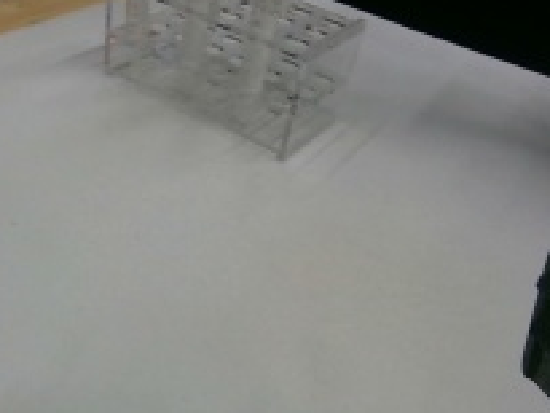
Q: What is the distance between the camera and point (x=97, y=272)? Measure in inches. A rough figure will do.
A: The camera is 11 in from point (x=97, y=272).
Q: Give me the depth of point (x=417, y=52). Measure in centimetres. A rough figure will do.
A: Somewhere near 57 cm.
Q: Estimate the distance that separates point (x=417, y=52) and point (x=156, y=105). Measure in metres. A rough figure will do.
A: The distance is about 0.28 m.
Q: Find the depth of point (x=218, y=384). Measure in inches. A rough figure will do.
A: The depth is 9 in.
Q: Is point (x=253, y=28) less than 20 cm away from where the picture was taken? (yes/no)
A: No.
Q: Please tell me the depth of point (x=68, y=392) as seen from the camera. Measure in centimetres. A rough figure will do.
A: Roughly 21 cm from the viewpoint.
